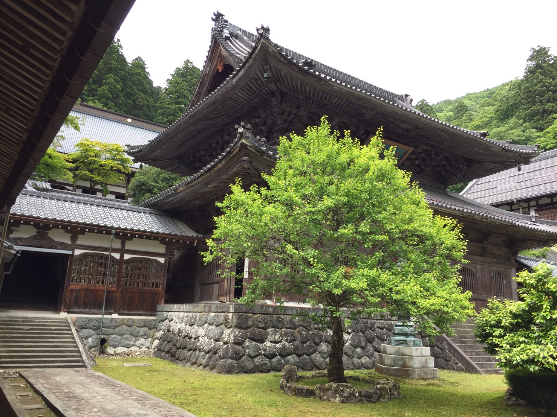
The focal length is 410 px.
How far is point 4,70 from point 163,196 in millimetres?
12344

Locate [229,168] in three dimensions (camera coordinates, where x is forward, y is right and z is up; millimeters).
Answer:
(11164, -1346, 1098)

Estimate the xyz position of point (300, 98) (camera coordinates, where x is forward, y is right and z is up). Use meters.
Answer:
(12.58, 0.67, 3.40)

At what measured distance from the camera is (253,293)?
8383 millimetres

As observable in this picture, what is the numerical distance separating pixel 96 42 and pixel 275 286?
240 inches

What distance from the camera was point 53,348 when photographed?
11.0 metres

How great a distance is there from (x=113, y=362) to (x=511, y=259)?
1620 centimetres

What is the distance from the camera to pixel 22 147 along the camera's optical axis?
182 inches

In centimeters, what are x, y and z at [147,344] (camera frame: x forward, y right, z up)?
(1367, -440, -455)

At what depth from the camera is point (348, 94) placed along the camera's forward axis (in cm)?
1207

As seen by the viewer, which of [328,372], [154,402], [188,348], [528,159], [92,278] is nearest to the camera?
[154,402]

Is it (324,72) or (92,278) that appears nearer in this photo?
(92,278)

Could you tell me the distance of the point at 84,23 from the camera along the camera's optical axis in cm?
298

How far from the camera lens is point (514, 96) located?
151 feet

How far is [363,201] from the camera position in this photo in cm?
769

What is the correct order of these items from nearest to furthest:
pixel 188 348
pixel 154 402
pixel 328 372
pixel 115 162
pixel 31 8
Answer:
pixel 31 8 < pixel 154 402 < pixel 328 372 < pixel 188 348 < pixel 115 162

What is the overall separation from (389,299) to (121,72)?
45.6 metres

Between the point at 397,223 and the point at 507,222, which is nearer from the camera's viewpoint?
the point at 397,223

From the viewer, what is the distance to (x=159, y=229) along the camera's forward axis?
47.0ft

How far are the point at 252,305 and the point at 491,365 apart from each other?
28.6ft

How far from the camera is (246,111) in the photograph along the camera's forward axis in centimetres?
1391

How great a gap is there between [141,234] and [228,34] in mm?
8328

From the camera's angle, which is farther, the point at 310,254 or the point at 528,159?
the point at 528,159
